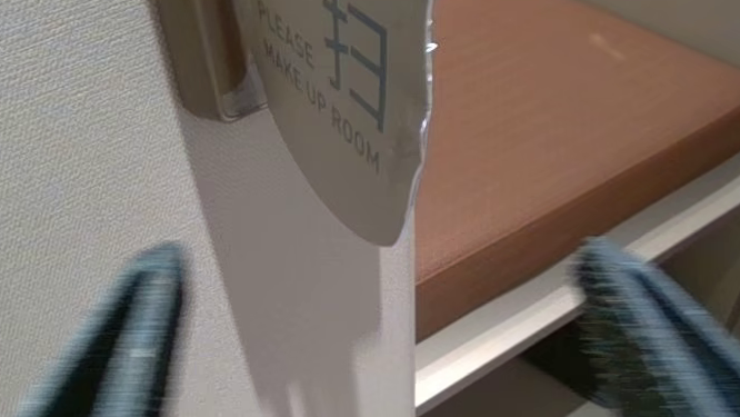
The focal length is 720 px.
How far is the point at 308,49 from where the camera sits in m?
0.179

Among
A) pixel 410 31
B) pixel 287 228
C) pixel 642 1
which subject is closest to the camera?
pixel 410 31

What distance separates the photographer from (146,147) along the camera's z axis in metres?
0.241

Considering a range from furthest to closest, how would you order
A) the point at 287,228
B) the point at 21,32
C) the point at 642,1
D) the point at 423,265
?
the point at 642,1, the point at 423,265, the point at 287,228, the point at 21,32

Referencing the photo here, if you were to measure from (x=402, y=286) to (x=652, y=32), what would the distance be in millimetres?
741

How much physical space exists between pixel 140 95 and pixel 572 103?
0.690m

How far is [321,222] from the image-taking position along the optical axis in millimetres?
313

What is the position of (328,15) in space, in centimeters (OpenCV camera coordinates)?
(-0.9, -4.2, 16.3)

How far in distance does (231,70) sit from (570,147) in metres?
0.611

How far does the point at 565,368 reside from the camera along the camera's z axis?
1.080m

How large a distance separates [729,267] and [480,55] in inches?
18.29

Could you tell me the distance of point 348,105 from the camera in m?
0.171

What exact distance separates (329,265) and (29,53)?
6.41 inches

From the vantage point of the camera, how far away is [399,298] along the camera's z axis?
37.7cm

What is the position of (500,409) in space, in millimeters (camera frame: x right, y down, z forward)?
(191, 296, 1050)

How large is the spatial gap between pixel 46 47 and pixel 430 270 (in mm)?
479

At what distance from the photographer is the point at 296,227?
0.303 metres

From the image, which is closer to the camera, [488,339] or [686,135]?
[488,339]

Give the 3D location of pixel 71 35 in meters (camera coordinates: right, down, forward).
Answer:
(-0.086, -0.050, 0.209)

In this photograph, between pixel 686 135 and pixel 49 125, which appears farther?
pixel 686 135

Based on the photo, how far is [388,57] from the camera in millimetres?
147

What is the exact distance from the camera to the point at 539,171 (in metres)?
0.751
